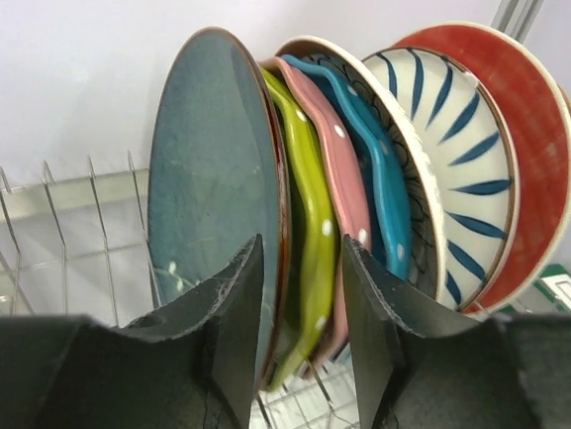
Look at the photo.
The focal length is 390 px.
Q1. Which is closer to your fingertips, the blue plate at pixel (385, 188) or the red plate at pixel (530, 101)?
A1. The blue plate

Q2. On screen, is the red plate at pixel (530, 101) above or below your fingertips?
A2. Above

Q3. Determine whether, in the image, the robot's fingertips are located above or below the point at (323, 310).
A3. Above

